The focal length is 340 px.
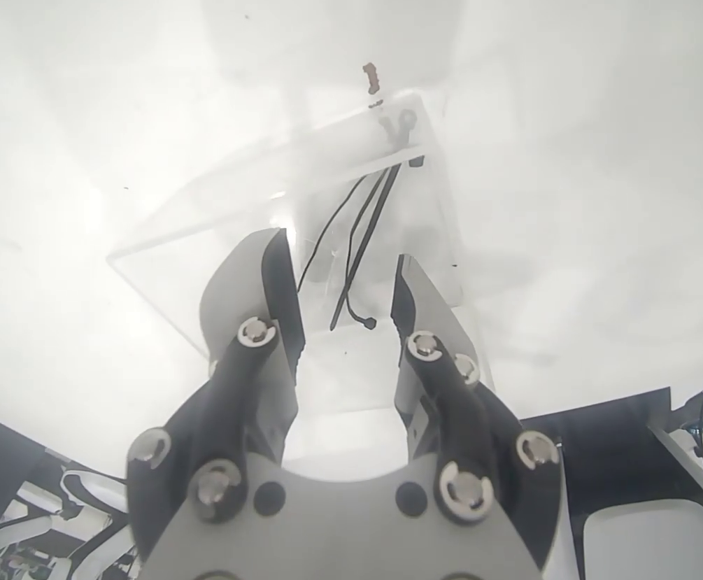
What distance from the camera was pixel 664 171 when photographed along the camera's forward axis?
0.10 m

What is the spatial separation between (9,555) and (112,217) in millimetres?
4415

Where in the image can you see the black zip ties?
(363, 243)

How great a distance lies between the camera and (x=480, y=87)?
0.09 metres

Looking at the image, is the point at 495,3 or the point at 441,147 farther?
the point at 441,147

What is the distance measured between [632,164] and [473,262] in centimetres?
5.9

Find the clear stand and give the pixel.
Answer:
(189, 228)

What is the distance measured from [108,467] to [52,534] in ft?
13.42

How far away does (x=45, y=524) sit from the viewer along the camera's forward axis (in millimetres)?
2631

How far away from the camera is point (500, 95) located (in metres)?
0.09

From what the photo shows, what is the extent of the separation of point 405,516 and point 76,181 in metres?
0.16

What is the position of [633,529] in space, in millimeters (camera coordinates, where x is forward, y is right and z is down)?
(371, 321, 274)

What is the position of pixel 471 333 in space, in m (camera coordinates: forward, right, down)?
(0.160, 0.057, 0.020)

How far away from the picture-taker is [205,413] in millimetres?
71

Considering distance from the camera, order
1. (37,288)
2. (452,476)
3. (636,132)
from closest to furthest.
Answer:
(452,476) < (636,132) < (37,288)

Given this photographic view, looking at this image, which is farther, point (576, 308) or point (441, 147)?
point (576, 308)

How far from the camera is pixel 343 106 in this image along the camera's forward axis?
97 millimetres

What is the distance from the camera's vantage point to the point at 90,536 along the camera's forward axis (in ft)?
9.33

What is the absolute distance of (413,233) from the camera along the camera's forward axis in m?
0.13
